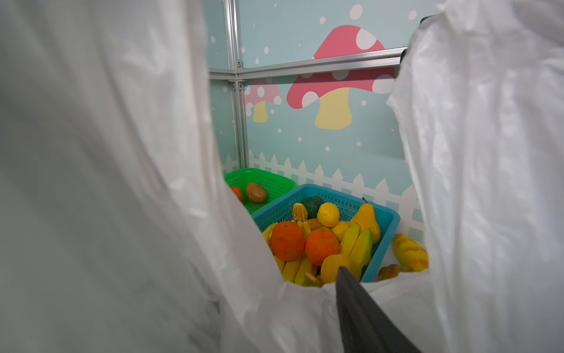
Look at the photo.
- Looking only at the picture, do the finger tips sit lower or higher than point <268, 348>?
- The finger tips are higher in the picture.
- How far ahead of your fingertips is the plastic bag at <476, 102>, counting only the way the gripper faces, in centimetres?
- It's 1.3 centimetres.
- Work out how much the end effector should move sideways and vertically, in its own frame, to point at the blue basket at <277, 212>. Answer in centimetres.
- Shift 0.4 centimetres to the right and 23.1 centimetres down.
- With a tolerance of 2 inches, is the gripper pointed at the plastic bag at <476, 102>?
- nope
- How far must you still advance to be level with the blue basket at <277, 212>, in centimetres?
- 34.1 centimetres.
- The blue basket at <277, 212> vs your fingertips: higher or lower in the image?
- In the image, the blue basket at <277, 212> appears higher than the fingertips.
